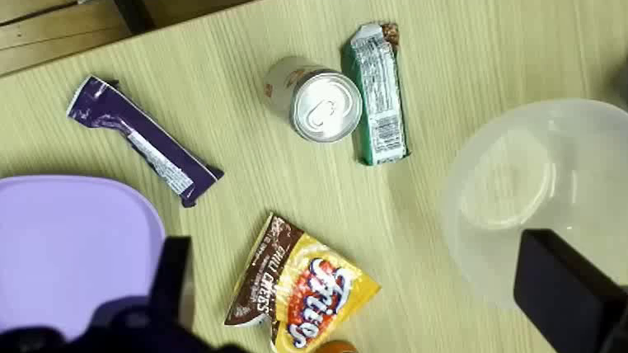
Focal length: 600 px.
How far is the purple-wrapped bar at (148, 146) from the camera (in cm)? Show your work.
True span ≈ 14.0 cm
Endpoints: (77, 90), (205, 190)
Span in the image = √((205 - 77)² + (190 - 90)²) = 162 px
Distance = focal length · true span / span in the image = 600 · 14.0 / 162 = 51.9 cm
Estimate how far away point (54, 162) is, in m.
0.534
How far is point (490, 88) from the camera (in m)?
0.580
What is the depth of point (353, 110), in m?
0.457
